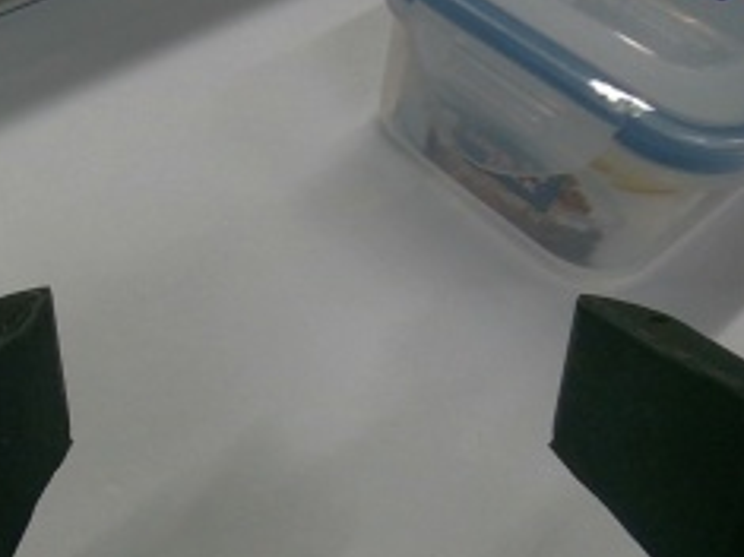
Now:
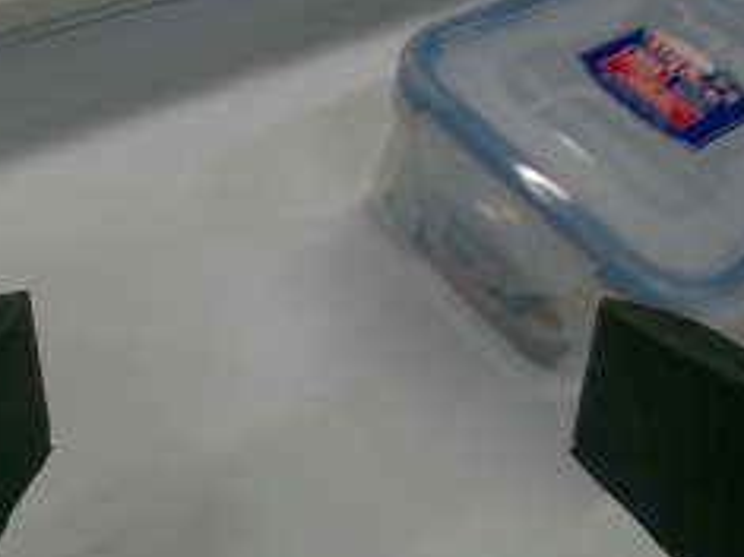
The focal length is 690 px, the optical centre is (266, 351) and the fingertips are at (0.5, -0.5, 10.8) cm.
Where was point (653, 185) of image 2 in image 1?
[676, 39]
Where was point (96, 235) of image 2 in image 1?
[103, 189]
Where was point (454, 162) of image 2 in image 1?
[454, 48]
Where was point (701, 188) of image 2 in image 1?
[731, 35]
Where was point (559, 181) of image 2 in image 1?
[569, 49]
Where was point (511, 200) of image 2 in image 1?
[519, 78]
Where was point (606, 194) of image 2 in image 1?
[623, 55]
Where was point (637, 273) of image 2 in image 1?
[663, 128]
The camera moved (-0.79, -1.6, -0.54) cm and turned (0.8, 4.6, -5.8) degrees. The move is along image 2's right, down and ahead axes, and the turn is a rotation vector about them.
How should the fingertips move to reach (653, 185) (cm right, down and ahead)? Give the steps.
In image 1: (676, 39)
Lens distortion: small
Corrected for the turn = (676, 39) rotated by (-0.8, -4.6, 5.8) degrees = (629, 102)
Shift in y = 102 - 185 = -83 px
Pixels from centre = 102 - 351 = -249 px
Depth = (focal length * move down - pixels from centre * move ahead) / shift = (690 * (-1.6) - (-249) * (-0.54)) / (-83) = (-1104 - 134.46) / (-83) = -1238.46 / (-83) = 14.9 cm
Right of the camera = (x - centre x) * depth / focal length = (653 - 266) * 14.9 / 690 = 8.4 cm
Down from the camera = (y - centre y) * depth / focal length = (185 - 351) * 14.9 / 690 = -3.6 cm
From the fingertips = (right, down, depth) - fingertips = (8.4, -3.6, 14.9) - (0.5, -0.5, 10.8) = (7.9, -3.1, 4.1) cm
Would the fingertips close on that exact spot? no
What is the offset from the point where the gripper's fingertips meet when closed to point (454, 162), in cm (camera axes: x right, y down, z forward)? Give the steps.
In image 1: (454, 48)
Lens distortion: small
Corrected for the turn = (454, 48) rotated by (-0.8, -4.6, 5.8) degrees = (423, 83)
Shift in y = 83 - 162 = -79 px
Pixels from centre = 83 - 351 = -268 px
Depth = (focal length * move down - pixels from centre * move ahead) / shift = (690 * (-1.6) - (-268) * (-0.54)) / (-79) = (-1104 - 144.72) / (-79) = -1248.72 / (-79) = 15.8 cm
Right of the camera = (x - centre x) * depth / focal length = (454 - 266) * 15.8 / 690 = 4.3 cm
Down from the camera = (y - centre y) * depth / focal length = (162 - 351) * 15.8 / 690 = -4.3 cm
From the fingertips = (right, down, depth) - fingertips = (4.3, -4.3, 15.8) - (0.5, -0.5, 10.8) = (3.8, -3.8, 5.0) cm
Would the fingertips close on that exact spot? no
